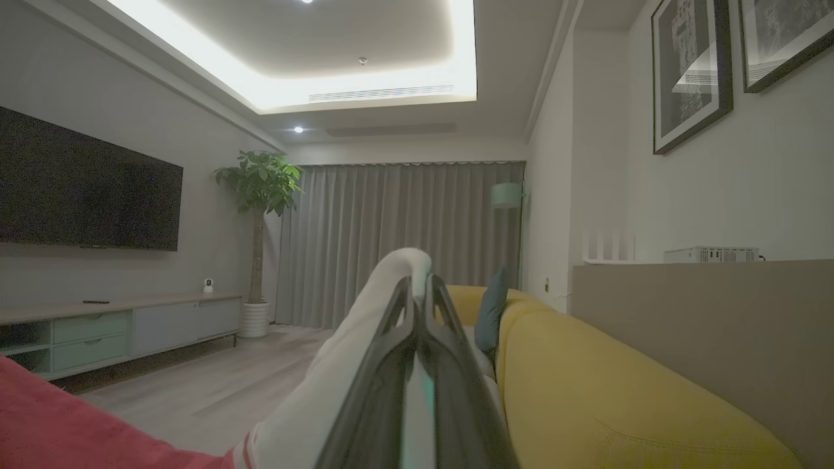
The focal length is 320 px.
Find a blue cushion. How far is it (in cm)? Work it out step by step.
Pixel: (489, 318)
Endpoints: (483, 352), (498, 271)
Apparent span = √((498 - 483)² + (352 - 271)²) = 82 px
Actual span ≈ 47.5 cm
Distance from the camera = focal length · actual span / apparent span = 320 · 47.5 / 82 = 185.4 cm
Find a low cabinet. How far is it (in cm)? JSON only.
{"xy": [118, 326], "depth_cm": 198.7}
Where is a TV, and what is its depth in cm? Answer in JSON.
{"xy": [84, 196], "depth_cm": 201.9}
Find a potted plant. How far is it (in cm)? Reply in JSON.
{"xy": [258, 189], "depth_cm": 331.7}
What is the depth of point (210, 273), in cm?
313.5
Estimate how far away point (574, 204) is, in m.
1.688
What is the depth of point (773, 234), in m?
0.765
